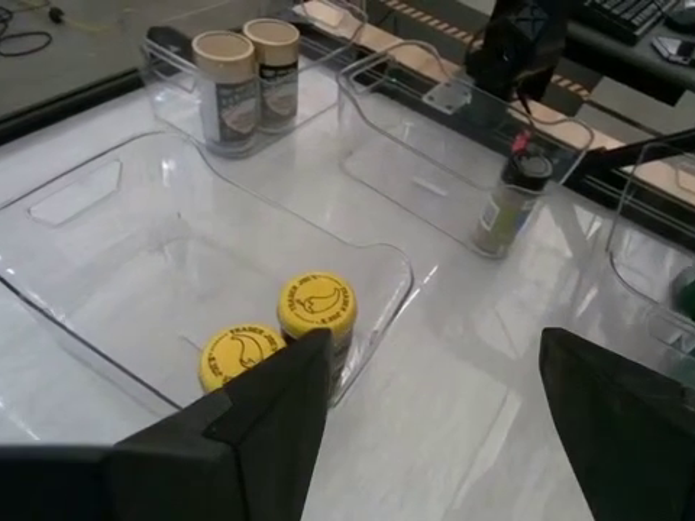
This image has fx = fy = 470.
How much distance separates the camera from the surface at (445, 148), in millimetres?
Roughly 613 millimetres.
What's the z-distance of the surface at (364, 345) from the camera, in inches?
Roughly 16.1 inches.
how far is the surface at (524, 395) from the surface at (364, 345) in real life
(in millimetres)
Roughly 147 millimetres.
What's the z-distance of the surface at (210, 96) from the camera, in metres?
Roughly 0.492 metres.
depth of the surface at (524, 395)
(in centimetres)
Roughly 39.2 centimetres.
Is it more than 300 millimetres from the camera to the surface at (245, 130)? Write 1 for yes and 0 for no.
1
